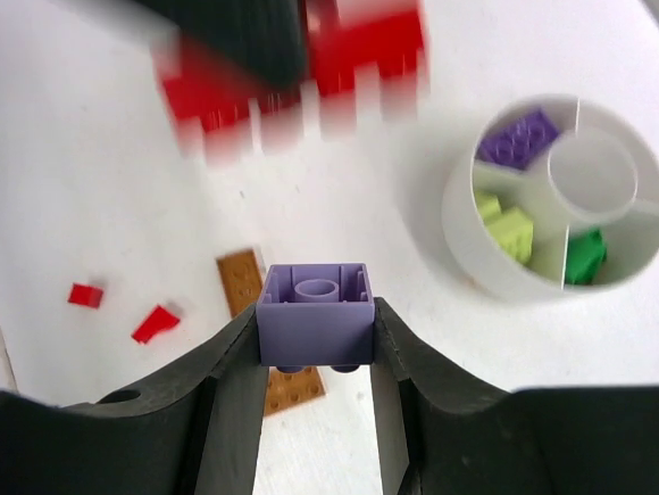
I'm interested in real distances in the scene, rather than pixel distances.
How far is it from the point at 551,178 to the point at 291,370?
25.2 centimetres

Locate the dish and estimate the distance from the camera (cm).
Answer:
(470, 248), 32.7 cm

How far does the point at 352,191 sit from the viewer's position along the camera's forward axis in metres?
0.401

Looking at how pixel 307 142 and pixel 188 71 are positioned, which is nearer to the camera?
pixel 188 71

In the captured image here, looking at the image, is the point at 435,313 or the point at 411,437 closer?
the point at 411,437

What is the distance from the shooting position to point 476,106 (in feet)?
1.417

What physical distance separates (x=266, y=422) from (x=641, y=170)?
344 mm

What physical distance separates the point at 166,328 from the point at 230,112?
27.7cm

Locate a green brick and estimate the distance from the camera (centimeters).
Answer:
[585, 256], 29.7 centimeters

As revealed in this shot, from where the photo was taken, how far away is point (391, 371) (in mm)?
92

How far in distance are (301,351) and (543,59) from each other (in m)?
0.453

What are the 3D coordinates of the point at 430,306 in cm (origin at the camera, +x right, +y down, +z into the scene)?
(8.5, 5.0, 37.9)

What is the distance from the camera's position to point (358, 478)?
0.342 m

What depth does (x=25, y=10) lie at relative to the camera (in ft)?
1.399

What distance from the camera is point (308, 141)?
41.1 cm

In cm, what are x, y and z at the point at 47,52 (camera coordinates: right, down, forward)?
(-26.2, -18.0, 41.7)

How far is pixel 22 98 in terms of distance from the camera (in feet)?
1.325

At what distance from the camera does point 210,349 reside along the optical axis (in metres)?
0.101

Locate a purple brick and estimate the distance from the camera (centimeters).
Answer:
(516,140), 33.4 centimeters

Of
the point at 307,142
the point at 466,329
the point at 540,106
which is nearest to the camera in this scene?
the point at 540,106
